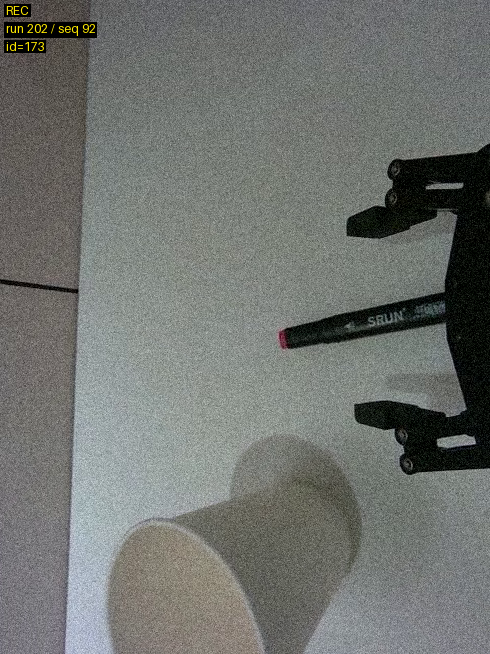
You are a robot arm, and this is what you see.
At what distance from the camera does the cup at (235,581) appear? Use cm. About 14.5 centimeters
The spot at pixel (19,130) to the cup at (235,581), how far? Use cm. About 39.3 centimeters
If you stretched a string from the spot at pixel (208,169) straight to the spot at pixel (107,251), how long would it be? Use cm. About 12.9 centimeters
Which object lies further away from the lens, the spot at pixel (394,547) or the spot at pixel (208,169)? The spot at pixel (208,169)
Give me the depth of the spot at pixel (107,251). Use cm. About 37.5 centimeters
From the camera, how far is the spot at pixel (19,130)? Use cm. About 35.4 centimeters
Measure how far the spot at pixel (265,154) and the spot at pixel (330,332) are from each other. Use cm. About 14.0 centimeters
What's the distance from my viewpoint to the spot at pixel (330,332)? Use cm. About 23.3 centimeters
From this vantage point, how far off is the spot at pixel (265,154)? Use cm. About 28.5 centimeters
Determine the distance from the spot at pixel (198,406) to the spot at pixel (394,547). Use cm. About 16.1 centimeters
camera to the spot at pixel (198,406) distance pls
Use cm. About 31.1 centimeters
